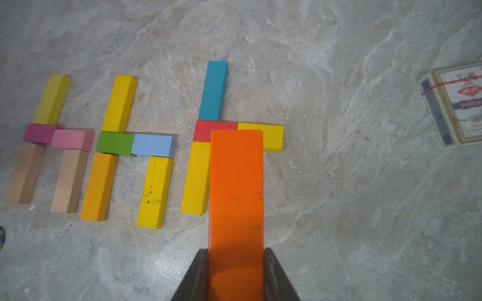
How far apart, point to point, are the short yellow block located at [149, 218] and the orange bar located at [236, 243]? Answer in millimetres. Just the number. 171
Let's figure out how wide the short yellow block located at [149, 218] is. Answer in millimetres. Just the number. 33
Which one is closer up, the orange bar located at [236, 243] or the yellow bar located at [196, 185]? orange bar
